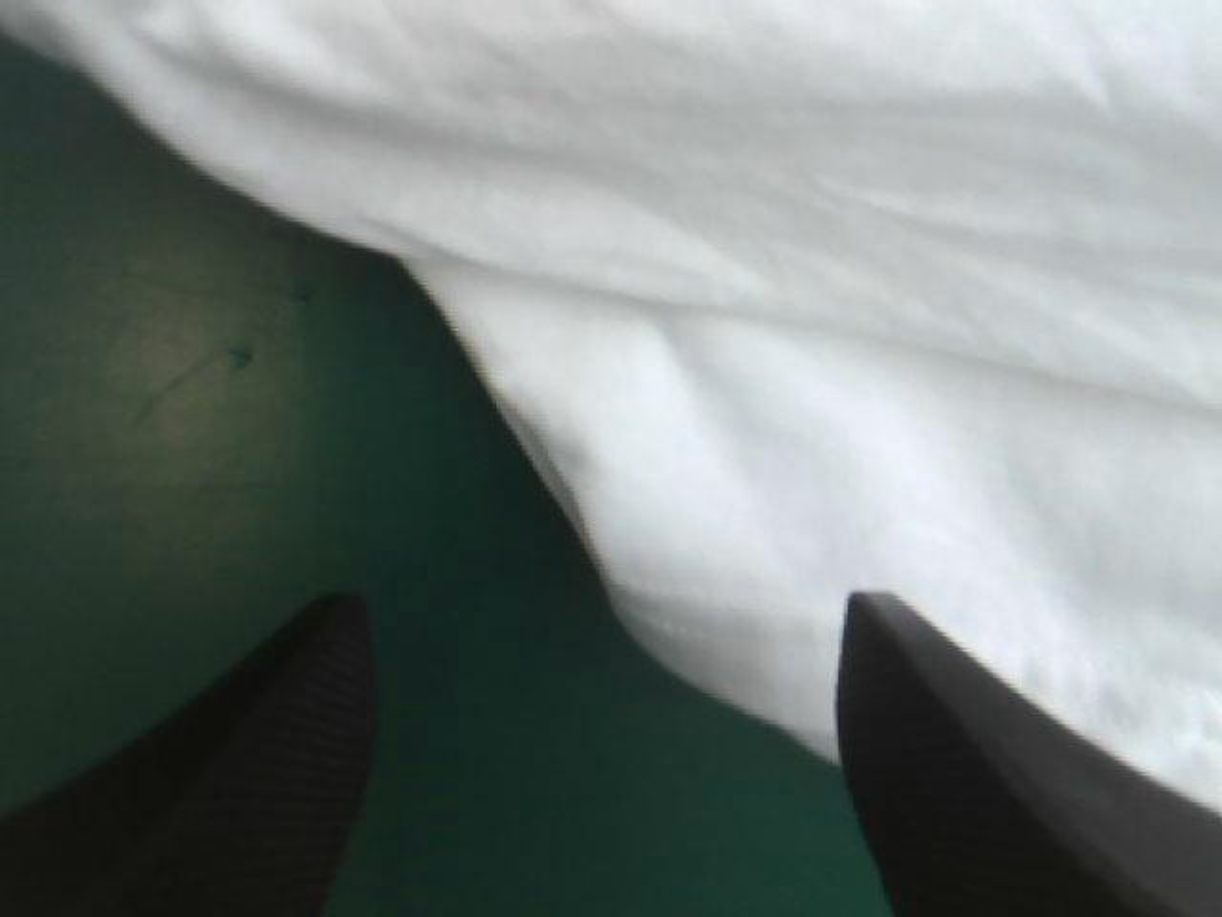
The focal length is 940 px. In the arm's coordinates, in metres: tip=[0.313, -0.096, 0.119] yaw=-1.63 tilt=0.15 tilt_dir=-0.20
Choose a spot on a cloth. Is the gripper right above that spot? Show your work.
Cloth: at (829, 295)
Where the gripper would land: (609, 576)
Offset right in the picture ≈ 0.030 m
Offset up in the picture ≈ 0.044 m
Picture right, in the arm's axes = (cos(yaw), sin(yaw)) = (cos(-1.63), sin(-1.63)) = (-0.059, -0.998)
Picture up, in the arm's axes = (-sin(yaw), cos(yaw)) = (0.998, -0.059)
Move = offset right × picture right + offset up × picture up = 0.030 × (-0.059, -0.998) + 0.044 × (0.998, -0.059) = (0.042, -0.033) m
Target = tip + move = (0.313, -0.096) + (0.042, -0.033) = (0.355, -0.129) m
Length of the move = √(0.042² + (-0.033)²) = 0.053 m
Lined up (within 0.02 m)? 0.053 ≥ 0.02, so no
